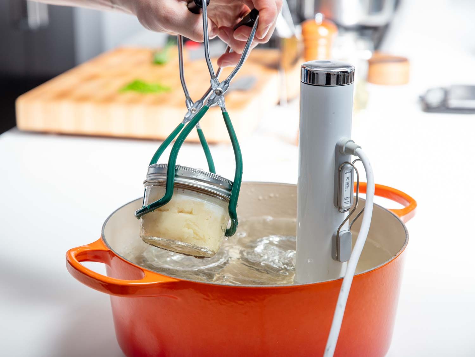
front-most of pixel (426, 282), the glass mason jar at (186, 211): glass mason jar at (186, 211)
the green rubber handle grip at (236, 176) depth value (millimetres): 694
more remote of the pot rim and pixel (283, 206): pixel (283, 206)
pixel (356, 304) depth (millimetres): 668
range to pixel (175, 214) (millimetres): 693
